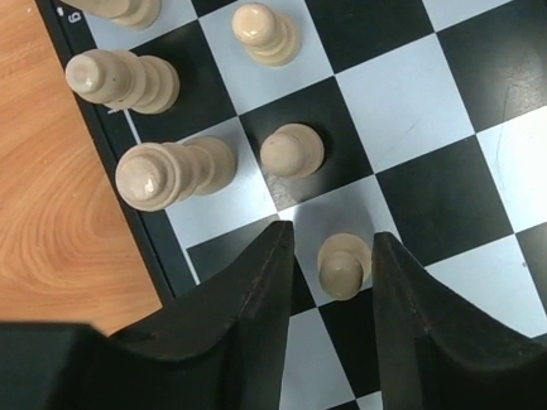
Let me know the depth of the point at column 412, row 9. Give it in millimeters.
151
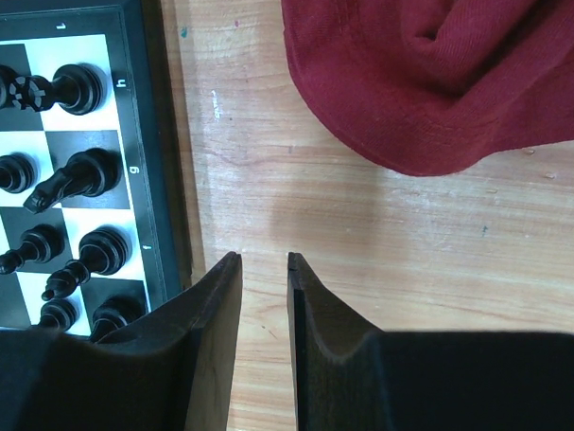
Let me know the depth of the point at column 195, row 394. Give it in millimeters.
70
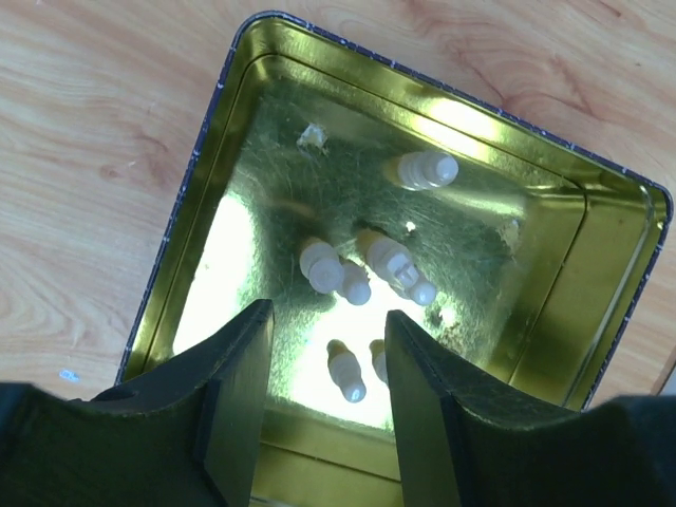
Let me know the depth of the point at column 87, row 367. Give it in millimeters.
204
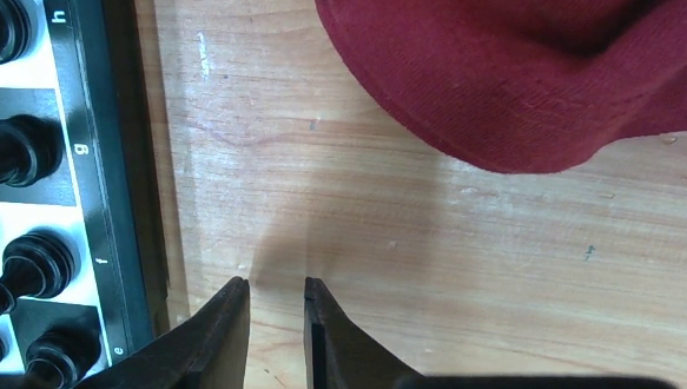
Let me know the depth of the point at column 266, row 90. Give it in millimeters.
132
